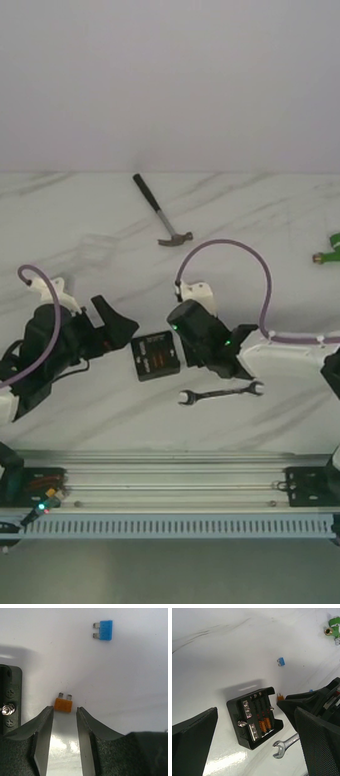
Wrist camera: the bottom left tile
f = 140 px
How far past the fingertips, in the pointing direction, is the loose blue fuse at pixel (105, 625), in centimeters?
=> 5.8 cm
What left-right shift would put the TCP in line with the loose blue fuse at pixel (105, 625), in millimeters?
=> right by 43 mm
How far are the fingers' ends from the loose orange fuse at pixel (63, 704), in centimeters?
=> 0.5 cm
